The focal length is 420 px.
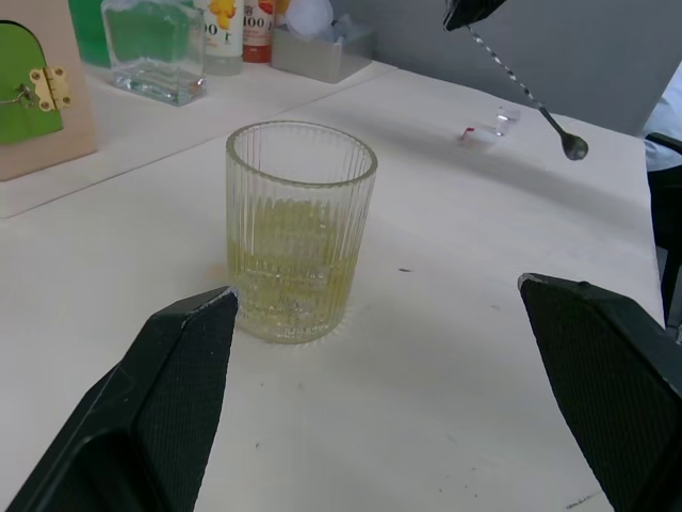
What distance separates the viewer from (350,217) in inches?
7.87

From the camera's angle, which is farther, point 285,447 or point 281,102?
point 281,102

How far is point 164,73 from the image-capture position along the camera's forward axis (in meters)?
0.43

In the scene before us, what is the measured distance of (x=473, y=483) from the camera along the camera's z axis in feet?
0.58

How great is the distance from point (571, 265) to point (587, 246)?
0.131 feet

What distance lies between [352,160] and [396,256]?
10.0cm

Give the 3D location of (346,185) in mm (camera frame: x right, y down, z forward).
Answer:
(3, -31, 184)

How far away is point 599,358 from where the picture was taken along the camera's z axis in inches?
2.81

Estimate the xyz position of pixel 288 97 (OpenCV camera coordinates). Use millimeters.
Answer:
(-65, -195, 518)

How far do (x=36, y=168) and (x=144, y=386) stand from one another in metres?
0.33

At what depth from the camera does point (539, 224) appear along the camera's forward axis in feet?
1.19

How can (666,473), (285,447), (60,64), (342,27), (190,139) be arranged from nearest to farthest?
1. (666,473)
2. (285,447)
3. (60,64)
4. (190,139)
5. (342,27)

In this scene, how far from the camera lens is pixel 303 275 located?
20.3 cm

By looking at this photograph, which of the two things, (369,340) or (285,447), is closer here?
(285,447)

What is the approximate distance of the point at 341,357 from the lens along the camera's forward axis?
0.728 feet

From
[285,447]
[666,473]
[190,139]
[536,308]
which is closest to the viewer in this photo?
[666,473]

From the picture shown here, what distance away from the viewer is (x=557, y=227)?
0.36 metres

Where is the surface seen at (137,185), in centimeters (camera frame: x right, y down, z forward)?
(-15.6, -5.4, 32.2)

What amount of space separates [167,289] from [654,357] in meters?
0.23

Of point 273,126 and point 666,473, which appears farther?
point 273,126

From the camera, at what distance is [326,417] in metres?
0.19

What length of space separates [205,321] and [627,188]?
0.51 metres

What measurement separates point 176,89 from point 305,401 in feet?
1.22
